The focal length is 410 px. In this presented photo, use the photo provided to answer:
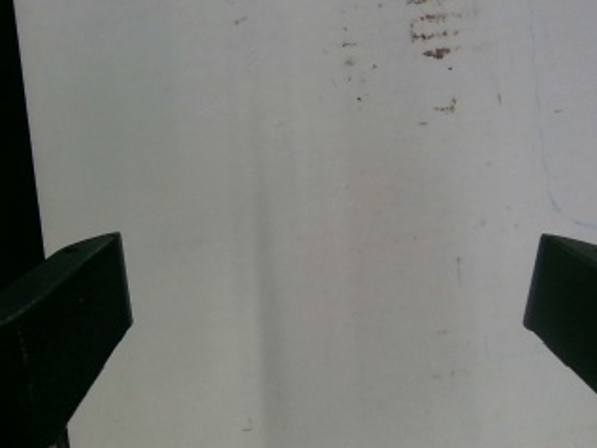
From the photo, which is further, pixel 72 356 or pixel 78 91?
pixel 78 91

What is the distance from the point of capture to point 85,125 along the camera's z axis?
0.738 feet

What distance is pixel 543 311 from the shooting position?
95 mm

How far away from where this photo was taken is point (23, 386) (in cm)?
6.2

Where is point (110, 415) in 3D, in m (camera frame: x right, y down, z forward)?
(-0.108, 0.109, 0.229)

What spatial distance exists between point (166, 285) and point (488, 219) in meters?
0.196

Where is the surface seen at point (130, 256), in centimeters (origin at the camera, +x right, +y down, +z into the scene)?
(-9.5, 1.9, 22.9)

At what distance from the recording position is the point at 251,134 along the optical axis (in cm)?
23.5

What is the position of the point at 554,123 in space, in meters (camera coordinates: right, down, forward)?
(0.158, -0.062, 0.256)

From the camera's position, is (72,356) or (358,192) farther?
(358,192)

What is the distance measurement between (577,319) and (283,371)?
18.1 centimetres

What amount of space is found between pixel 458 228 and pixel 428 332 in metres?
0.065

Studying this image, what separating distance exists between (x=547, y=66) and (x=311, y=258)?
0.188 metres

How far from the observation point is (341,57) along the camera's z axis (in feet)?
0.788

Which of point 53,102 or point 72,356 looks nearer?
point 72,356

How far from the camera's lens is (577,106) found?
257 mm

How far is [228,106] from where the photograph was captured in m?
0.233

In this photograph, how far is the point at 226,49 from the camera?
233 mm

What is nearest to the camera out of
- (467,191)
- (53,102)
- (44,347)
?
(44,347)

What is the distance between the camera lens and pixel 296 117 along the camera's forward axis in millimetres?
238

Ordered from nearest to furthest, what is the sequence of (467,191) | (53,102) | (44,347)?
(44,347), (53,102), (467,191)

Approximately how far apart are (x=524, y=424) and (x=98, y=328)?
0.893 feet

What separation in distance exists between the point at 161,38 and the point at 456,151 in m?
0.185
